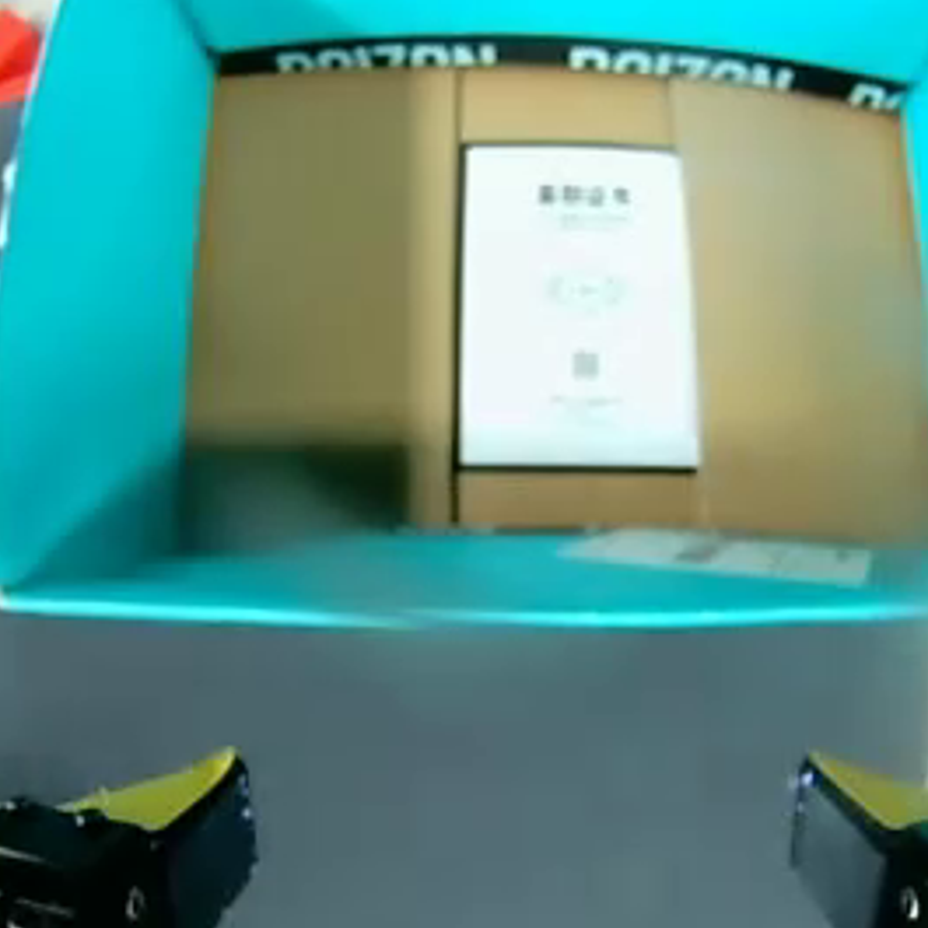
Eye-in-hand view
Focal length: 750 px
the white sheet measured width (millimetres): 112
